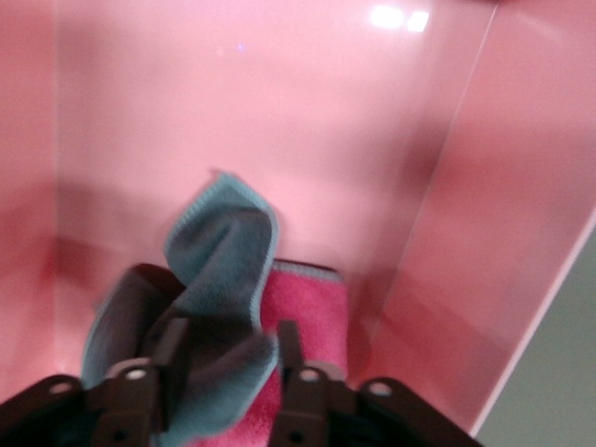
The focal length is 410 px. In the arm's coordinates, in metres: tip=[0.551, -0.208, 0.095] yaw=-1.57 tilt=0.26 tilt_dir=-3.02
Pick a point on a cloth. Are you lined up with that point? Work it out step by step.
Cloth: at (224, 259)
Where the gripper would land: (235, 344)
Offset right in the picture ≈ -0.007 m
Offset up in the picture ≈ 0.009 m
Picture right, in the arm's axes = (cos(yaw), sin(yaw)) = (cos(-1.57), sin(-1.57)) = (0.001, -1.000)
Picture up, in the arm's axes = (-sin(yaw), cos(yaw)) = (1.000, 0.001)
Move = offset right × picture right + offset up × picture up = -0.007 × (0.001, -1.000) + 0.009 × (1.000, 0.001) = (0.009, 0.007) m
Target = tip + move = (0.551, -0.208) + (0.009, 0.007) = (0.560, -0.201) m
Length of the move = √(0.009² + 0.007²) = 0.011 m
Lined up (within 0.02 m)? 0.011 < 0.02, so yes
